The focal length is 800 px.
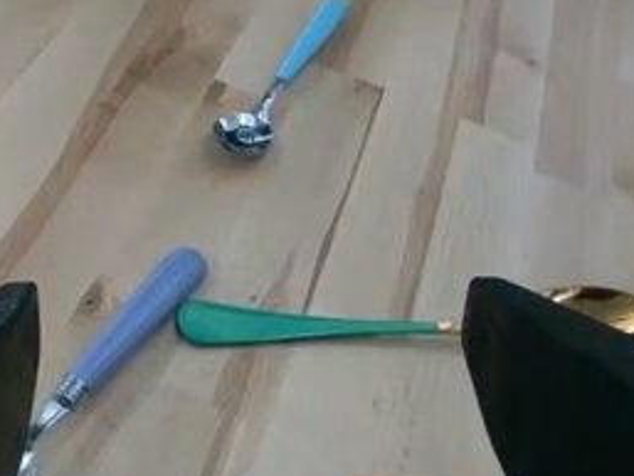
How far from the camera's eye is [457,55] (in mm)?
494

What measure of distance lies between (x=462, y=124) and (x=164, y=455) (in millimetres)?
253

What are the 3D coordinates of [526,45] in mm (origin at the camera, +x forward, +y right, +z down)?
(517, 128, -121)

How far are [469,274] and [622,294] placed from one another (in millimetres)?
63

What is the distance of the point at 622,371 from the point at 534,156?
0.384 metres

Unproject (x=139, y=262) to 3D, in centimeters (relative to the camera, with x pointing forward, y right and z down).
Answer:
(34.2, -7.7, 1.1)

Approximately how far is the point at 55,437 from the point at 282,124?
202mm

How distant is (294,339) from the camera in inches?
13.36

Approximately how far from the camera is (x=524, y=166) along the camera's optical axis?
17.58 inches

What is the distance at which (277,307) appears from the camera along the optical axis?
348 millimetres

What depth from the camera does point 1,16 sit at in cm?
40.9

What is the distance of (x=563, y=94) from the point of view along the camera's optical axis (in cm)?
49.5

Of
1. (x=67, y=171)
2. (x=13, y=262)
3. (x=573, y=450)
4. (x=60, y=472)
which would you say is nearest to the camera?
(x=573, y=450)

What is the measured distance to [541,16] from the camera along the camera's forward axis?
1.785 ft

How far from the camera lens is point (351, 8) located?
0.496 metres

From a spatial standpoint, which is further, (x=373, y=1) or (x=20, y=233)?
(x=373, y=1)

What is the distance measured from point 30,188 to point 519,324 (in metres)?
0.295

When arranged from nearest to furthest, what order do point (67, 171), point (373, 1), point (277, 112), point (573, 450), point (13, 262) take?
1. point (573, 450)
2. point (13, 262)
3. point (67, 171)
4. point (277, 112)
5. point (373, 1)

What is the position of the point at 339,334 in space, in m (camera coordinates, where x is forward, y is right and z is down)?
(0.346, 0.008, 0.040)

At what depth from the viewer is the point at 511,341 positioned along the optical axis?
0.099 m

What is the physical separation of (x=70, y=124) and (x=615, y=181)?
291 mm

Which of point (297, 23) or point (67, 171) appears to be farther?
point (297, 23)

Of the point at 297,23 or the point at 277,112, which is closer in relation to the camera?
the point at 277,112
